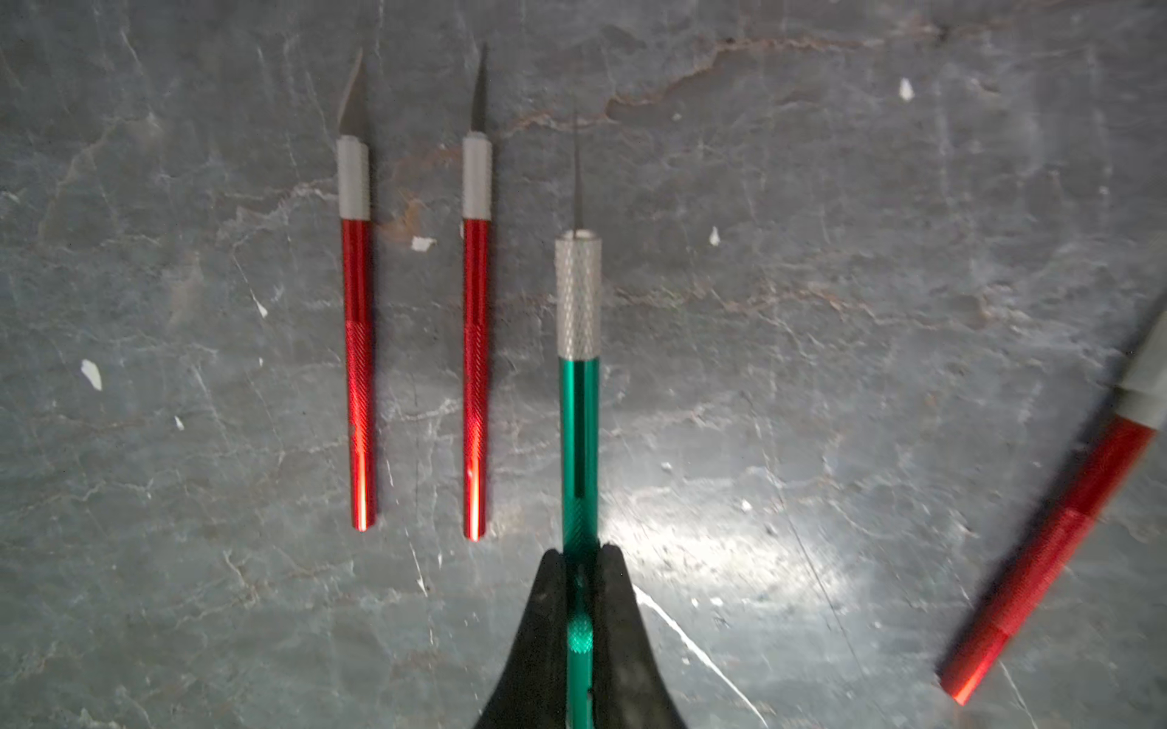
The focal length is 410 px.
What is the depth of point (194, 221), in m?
0.128
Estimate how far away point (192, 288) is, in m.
0.132
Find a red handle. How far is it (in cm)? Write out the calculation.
Location: (354, 229)
Edges: (356, 220), (366, 529)
Span in the image = √((366 − 356)² + (529 − 220)²) = 309 px
Real span ≈ 9.3 cm
Depth = focal length × real span ÷ span in the image = 410 × 9.3 ÷ 309 = 12.3 cm
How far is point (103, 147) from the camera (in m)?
0.126
